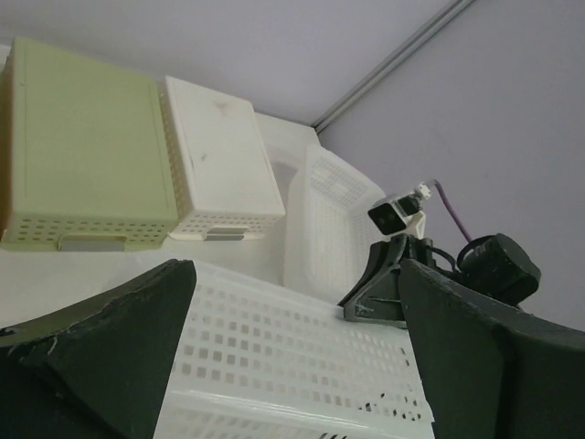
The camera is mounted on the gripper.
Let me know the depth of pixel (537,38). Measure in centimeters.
69.2 cm.
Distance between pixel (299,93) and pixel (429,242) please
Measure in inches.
25.7 in.
